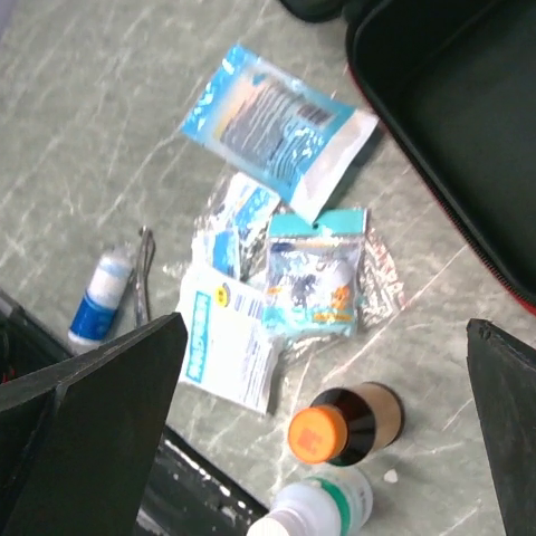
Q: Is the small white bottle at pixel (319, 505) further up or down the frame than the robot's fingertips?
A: The small white bottle at pixel (319, 505) is further down in the frame.
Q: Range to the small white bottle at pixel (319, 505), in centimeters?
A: Looks like 28.0 centimeters.
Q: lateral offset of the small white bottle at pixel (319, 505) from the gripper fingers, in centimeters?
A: Best guess: 0.6 centimeters to the left.
